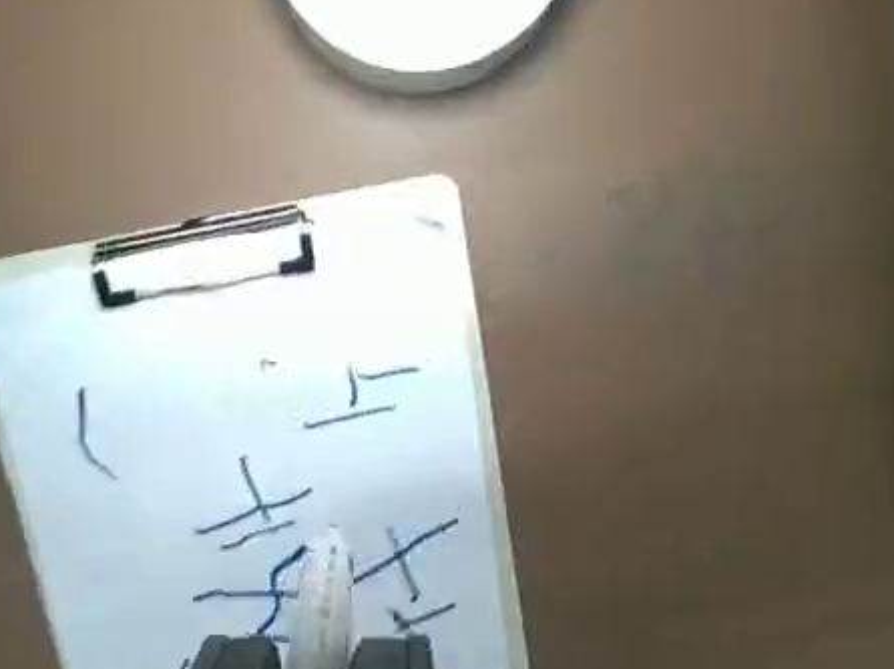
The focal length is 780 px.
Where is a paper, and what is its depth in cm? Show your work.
Location: (185, 434)
Endpoints: (32, 553), (495, 473)
Size in pixels = sqrt((495 - 32)^2 + (553 - 473)^2) = 470 px
Actual size: about 21.8 cm
Depth = focal length * actual size / size in pixels = 780 * 21.8 / 470 = 36.2 cm
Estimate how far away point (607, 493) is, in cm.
35.2
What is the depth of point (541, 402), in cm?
34.4
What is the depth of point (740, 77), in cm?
31.5
